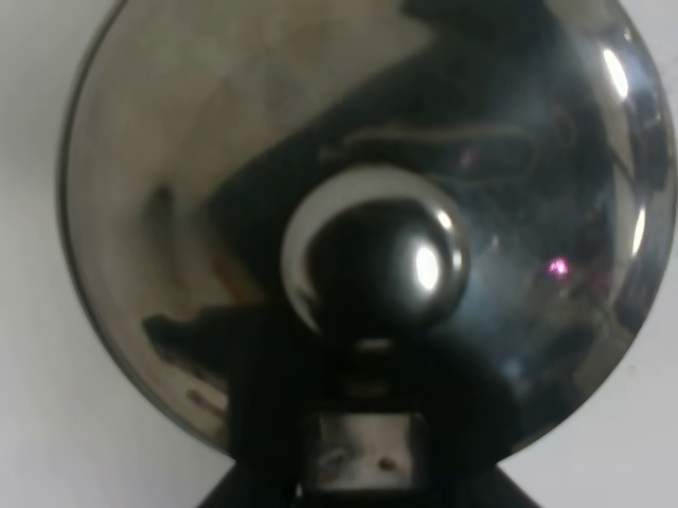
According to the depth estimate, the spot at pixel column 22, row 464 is 0.222 metres from the camera.
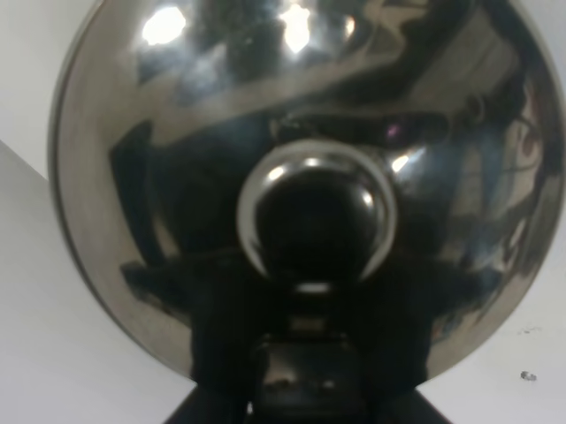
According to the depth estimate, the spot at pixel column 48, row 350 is 0.365 metres from the camera.
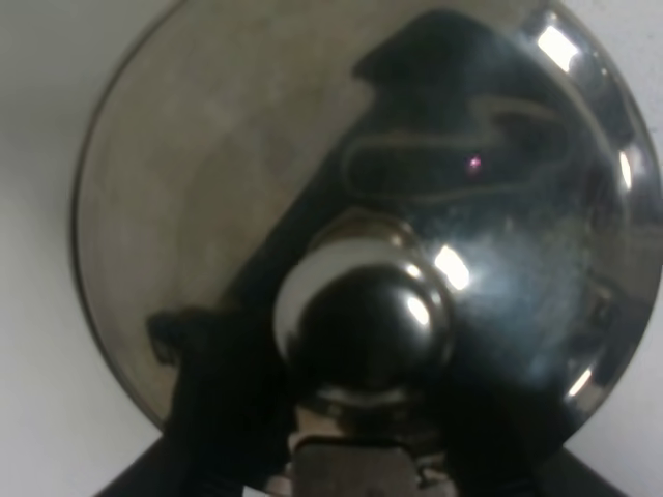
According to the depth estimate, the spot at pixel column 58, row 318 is 0.180 metres from the camera.
